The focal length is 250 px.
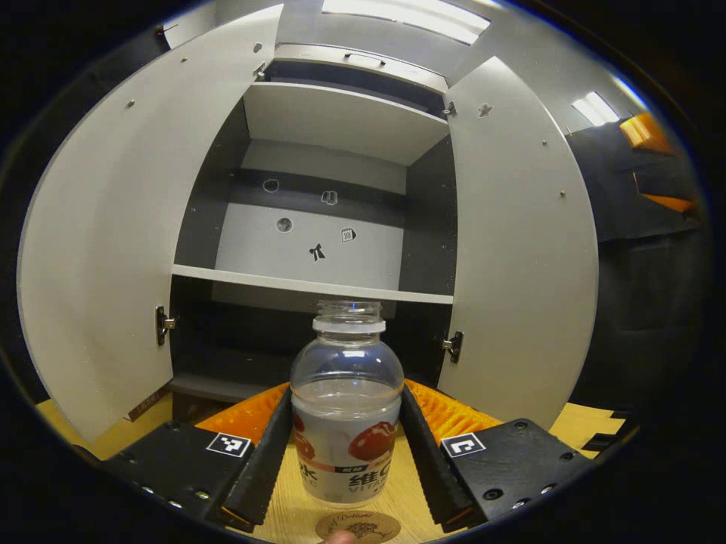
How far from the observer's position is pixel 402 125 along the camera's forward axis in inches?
18.47

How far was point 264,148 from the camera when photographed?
53.9 cm

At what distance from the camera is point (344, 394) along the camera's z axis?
100 millimetres

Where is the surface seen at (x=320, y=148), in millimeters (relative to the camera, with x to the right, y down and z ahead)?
(-113, -384, 583)

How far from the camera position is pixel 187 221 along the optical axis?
29.7 cm

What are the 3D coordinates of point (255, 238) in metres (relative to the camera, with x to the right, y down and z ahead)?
(-0.255, -0.092, 0.541)

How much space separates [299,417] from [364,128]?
2.038 ft

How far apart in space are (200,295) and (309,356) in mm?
410

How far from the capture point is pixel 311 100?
390mm

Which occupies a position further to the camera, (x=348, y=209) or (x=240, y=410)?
(x=348, y=209)

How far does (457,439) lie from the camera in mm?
66

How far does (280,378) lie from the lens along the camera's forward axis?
15.03 inches

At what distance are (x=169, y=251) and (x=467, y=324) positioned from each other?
1.458ft

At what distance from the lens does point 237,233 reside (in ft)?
1.728

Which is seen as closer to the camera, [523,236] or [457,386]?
[523,236]

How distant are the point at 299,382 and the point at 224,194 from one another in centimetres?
53.1

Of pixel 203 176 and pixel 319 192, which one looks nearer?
pixel 203 176

